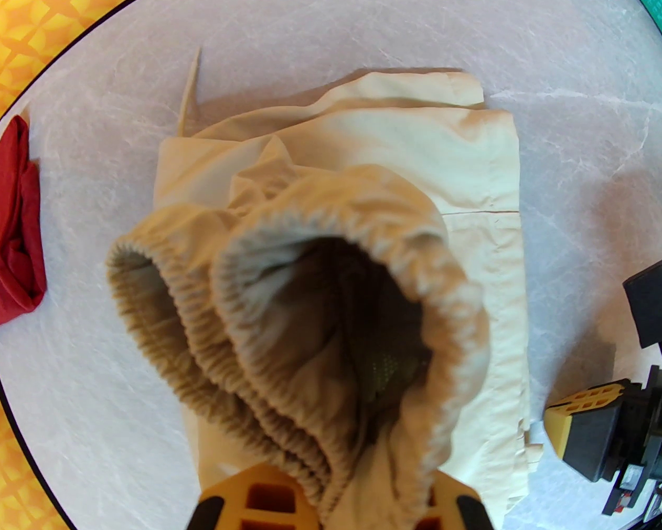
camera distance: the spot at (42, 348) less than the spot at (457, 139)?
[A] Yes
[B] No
B
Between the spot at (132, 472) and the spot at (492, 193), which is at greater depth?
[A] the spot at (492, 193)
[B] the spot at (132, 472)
B
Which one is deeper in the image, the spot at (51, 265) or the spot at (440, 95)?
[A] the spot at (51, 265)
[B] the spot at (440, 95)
A
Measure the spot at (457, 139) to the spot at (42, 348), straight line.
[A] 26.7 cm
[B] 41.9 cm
B
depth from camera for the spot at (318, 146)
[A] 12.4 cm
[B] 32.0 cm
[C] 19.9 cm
C
